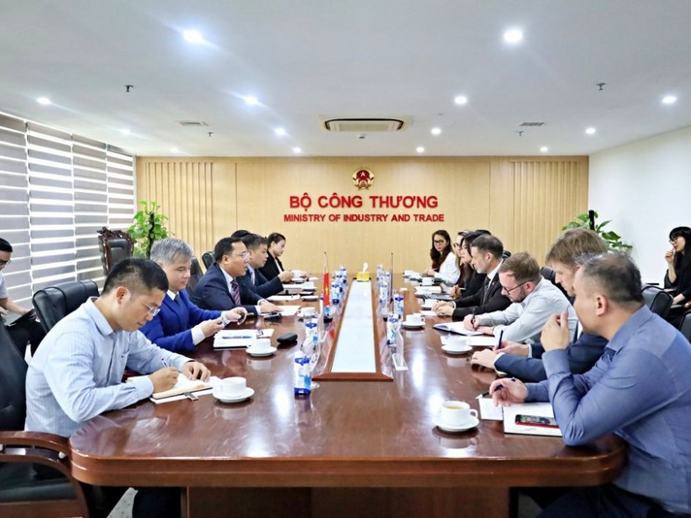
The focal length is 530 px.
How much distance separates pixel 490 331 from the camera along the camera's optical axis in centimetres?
295

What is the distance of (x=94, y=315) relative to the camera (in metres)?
1.93

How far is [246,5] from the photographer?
11.0ft

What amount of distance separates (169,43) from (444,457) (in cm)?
379

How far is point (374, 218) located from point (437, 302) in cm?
724

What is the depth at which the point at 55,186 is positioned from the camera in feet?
26.7

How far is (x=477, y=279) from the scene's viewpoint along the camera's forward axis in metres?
4.54

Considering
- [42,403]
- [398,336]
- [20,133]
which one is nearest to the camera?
[42,403]

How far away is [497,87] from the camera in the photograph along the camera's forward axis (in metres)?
5.30

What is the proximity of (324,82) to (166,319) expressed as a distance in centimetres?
303

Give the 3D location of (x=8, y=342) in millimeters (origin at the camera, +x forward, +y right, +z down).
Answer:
(2198, -1357, 338)

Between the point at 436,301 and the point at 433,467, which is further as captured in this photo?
the point at 436,301

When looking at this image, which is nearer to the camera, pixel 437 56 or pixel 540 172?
pixel 437 56

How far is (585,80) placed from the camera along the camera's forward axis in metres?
5.01

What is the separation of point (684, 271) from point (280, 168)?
7518 millimetres

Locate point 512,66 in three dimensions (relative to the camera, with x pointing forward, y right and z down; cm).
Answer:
(457, 145, -166)

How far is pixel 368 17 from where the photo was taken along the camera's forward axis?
11.5 ft

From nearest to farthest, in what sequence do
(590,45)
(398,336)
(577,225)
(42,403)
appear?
(42,403) → (398,336) → (590,45) → (577,225)

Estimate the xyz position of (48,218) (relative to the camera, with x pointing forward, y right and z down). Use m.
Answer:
(7.94, -4.34, -0.59)

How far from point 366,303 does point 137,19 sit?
2.62 metres

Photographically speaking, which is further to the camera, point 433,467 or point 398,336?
point 398,336

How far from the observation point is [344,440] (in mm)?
1531

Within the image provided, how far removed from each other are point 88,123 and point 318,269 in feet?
16.8
